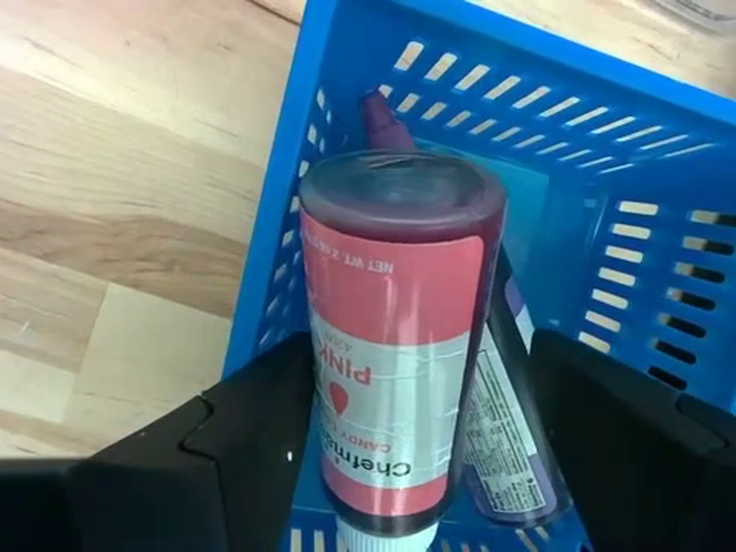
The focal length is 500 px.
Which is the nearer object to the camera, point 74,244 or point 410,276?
point 410,276

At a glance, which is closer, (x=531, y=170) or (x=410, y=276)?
(x=410, y=276)

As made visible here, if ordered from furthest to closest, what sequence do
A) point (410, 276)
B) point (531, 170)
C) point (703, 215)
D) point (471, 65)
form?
point (531, 170), point (703, 215), point (471, 65), point (410, 276)

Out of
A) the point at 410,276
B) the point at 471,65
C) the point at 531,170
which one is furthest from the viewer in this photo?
the point at 531,170

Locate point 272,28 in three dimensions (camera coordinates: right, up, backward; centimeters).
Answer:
(-2.5, 6.5, -13.0)

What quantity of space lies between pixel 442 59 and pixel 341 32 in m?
0.023

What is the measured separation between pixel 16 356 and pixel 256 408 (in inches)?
4.09

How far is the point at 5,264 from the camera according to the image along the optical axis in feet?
0.439

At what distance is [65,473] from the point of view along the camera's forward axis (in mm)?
36

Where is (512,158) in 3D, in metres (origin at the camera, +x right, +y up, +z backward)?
(0.042, 0.034, -0.142)

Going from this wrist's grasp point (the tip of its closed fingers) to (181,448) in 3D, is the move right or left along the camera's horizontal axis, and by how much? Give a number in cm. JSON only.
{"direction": "left", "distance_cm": 3.7}

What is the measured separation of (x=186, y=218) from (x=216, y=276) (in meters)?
0.018

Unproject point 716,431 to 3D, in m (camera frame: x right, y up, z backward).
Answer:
(0.044, -0.020, -0.061)

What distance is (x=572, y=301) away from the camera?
157 millimetres

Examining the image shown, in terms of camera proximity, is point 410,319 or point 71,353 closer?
point 410,319

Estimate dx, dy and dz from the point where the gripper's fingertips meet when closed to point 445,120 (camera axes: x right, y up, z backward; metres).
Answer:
(0.005, 0.058, -0.017)

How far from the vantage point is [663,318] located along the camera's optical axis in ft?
0.419

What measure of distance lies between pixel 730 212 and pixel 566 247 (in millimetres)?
46

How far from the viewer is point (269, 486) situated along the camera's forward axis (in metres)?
0.077

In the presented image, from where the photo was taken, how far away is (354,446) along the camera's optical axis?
3.54 inches

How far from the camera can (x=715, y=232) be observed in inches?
4.58

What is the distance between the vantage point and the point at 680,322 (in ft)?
0.408

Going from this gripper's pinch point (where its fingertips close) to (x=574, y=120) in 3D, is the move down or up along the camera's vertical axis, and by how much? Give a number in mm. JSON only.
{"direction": "up", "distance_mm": 53}

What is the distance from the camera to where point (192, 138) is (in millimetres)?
133

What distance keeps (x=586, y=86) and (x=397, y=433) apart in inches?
2.94

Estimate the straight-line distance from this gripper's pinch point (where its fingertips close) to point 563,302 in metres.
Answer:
0.069
